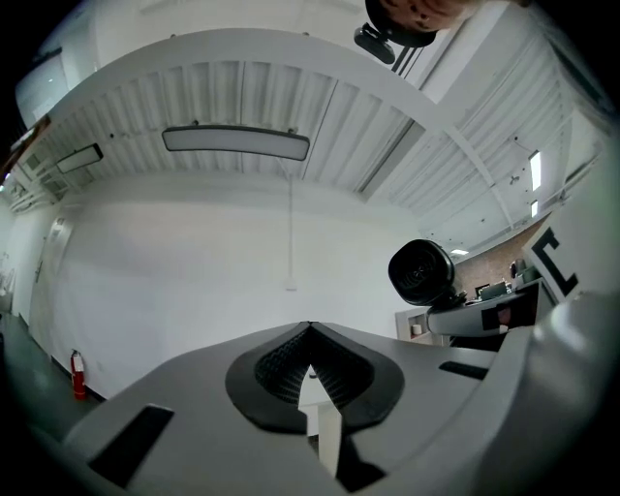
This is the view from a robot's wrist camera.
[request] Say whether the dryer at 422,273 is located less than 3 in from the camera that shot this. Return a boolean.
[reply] false
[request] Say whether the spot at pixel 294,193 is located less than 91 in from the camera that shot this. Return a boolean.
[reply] true
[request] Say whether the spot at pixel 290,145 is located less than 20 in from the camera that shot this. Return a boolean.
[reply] false
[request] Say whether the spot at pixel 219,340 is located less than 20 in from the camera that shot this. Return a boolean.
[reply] false
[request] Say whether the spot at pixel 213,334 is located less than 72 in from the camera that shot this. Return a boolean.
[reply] true
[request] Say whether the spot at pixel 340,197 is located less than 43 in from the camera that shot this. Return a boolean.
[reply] false
